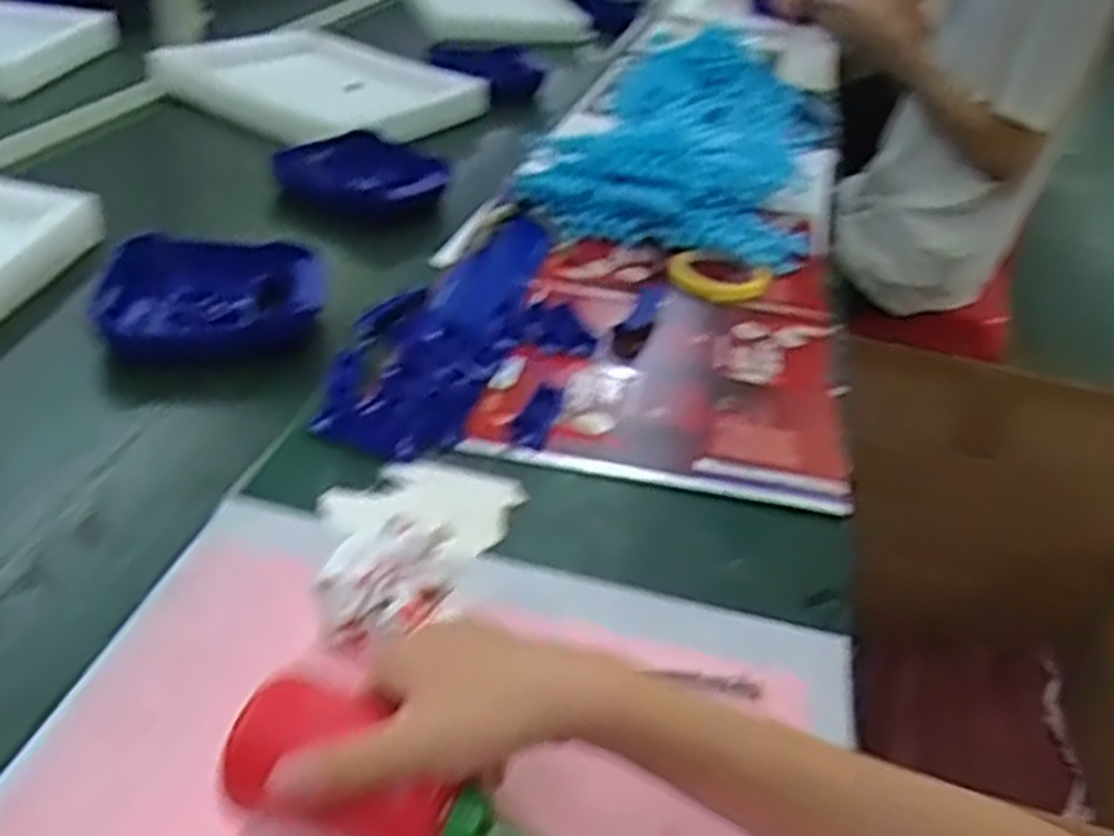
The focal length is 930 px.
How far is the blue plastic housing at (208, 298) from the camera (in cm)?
80.9
